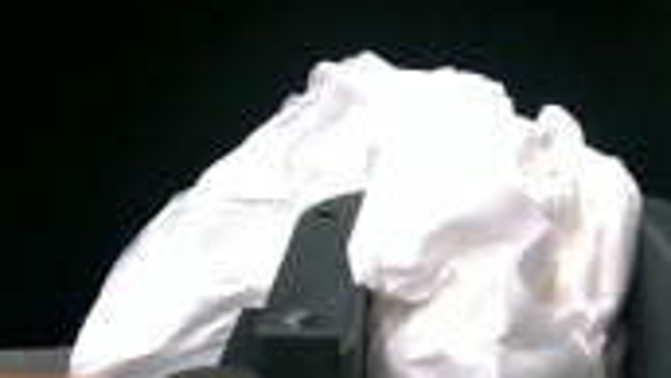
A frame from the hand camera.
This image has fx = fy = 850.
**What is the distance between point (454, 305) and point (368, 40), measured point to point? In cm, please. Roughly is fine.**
112

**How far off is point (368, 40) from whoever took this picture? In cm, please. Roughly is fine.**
118

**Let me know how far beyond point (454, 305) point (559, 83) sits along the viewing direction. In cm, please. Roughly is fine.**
115

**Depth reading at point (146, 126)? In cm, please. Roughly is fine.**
123

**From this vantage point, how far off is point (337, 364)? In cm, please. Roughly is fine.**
7

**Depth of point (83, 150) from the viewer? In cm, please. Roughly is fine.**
124

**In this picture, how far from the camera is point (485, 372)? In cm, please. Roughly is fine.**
8

